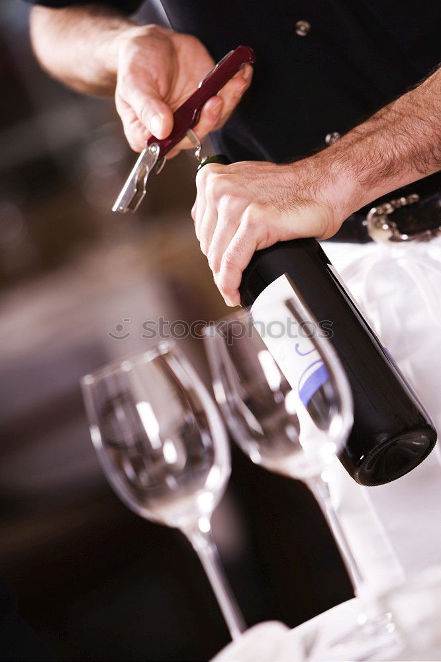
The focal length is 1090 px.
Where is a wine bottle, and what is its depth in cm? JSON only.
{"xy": [358, 353], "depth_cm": 76.6}
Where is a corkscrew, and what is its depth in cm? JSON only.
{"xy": [179, 129], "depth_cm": 90.5}
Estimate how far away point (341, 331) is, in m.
0.768
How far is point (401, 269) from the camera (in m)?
0.938
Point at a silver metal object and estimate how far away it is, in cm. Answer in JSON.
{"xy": [138, 179], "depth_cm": 89.1}
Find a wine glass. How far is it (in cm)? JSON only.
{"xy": [291, 414], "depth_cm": 72.9}
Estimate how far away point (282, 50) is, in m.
0.984
